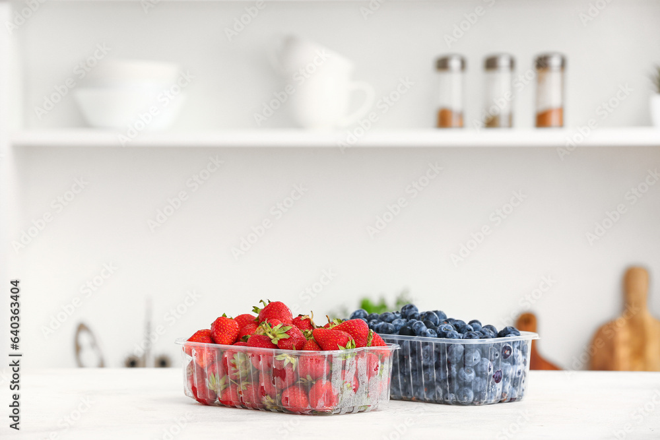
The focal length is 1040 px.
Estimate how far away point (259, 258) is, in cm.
148.3
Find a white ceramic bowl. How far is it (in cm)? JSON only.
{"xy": [127, 107], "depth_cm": 134.8}
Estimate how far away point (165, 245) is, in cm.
148.0
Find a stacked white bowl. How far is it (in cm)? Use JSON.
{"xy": [131, 95], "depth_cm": 134.4}
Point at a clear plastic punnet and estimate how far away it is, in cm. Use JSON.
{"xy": [287, 378], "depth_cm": 87.7}
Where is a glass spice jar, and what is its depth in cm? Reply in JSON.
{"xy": [550, 90], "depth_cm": 135.6}
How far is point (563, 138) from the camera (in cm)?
132.9
